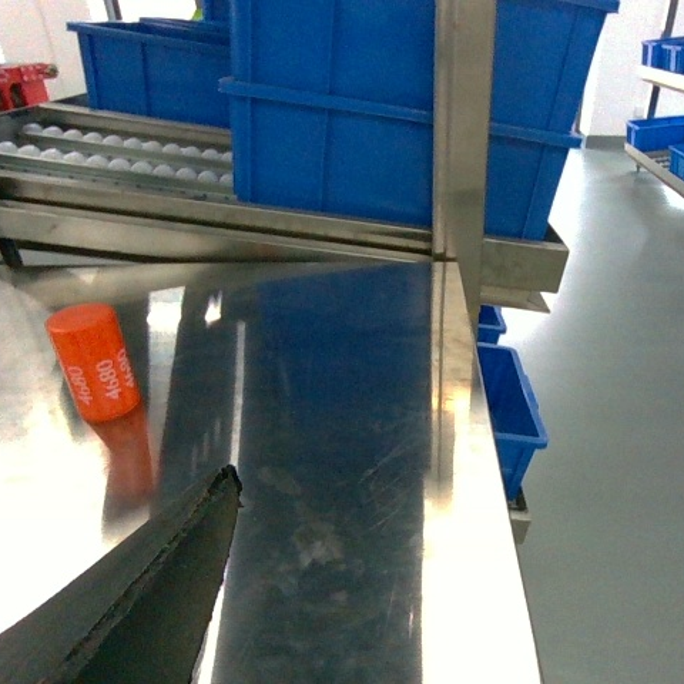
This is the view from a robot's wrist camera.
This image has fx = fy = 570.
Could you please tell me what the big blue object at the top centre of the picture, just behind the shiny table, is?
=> It is a large blue plastic crate.
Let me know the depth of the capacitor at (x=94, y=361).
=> It's roughly 16.9 inches from the lens.
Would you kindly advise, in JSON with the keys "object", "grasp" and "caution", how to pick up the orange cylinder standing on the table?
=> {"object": "orange cylinder", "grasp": "grip gently around the curved sides and lift straight up", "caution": "do not crush, puncture or drop it"}
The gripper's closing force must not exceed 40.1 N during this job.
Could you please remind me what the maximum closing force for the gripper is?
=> 40.1 N
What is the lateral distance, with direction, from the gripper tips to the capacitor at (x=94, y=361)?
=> 10.0 inches to the left, roughly.
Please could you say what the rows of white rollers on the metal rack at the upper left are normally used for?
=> Letting containers roll along easily
